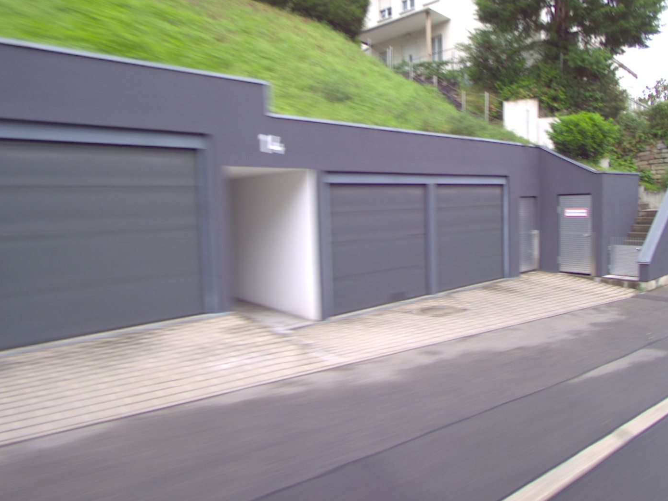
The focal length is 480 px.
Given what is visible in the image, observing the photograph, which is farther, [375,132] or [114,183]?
[375,132]

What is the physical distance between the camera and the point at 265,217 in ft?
30.2

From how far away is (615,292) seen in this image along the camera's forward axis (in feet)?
32.1

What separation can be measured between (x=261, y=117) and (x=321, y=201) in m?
1.61

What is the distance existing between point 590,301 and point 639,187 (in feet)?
17.7

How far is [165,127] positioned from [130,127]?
41cm

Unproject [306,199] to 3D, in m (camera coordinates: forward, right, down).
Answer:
(8.12, -0.45, -0.83)

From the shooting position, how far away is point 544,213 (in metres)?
12.1

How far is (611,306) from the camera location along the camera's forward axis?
8203 millimetres

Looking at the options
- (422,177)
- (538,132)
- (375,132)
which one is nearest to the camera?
(375,132)

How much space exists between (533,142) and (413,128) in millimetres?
4433

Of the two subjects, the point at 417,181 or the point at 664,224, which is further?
the point at 664,224

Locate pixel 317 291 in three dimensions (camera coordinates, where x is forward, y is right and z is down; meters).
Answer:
(8.02, -0.25, 0.65)

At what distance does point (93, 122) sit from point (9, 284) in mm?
1994

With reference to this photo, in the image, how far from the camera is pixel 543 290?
385 inches

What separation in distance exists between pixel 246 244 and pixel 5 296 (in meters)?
4.74

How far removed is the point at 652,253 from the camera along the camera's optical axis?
10.2m

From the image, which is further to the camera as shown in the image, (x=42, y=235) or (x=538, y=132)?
(x=538, y=132)

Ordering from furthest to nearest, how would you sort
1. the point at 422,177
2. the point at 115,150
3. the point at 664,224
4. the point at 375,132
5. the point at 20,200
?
the point at 664,224 > the point at 422,177 > the point at 375,132 > the point at 115,150 > the point at 20,200

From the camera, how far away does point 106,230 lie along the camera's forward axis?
620cm

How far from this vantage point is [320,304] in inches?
317

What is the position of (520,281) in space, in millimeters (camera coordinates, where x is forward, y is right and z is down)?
(10750, 4322, 700)

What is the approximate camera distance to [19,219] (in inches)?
224
